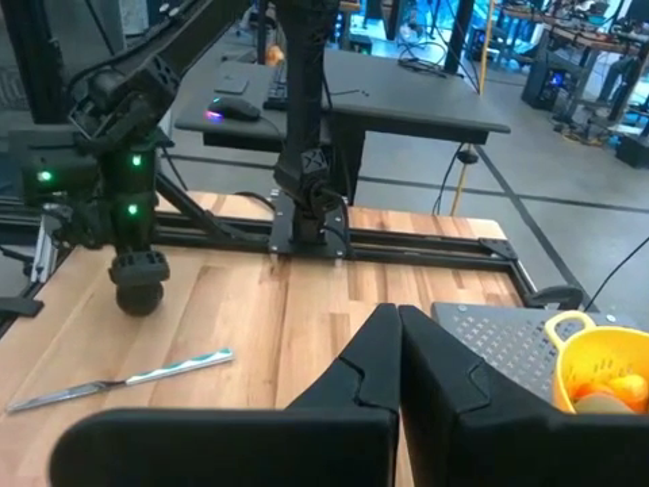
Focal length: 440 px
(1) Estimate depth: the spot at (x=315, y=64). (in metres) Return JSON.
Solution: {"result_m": 0.560}
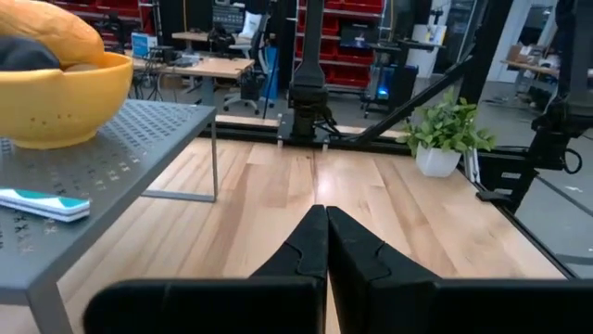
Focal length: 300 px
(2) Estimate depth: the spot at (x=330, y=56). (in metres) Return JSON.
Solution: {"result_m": 4.328}
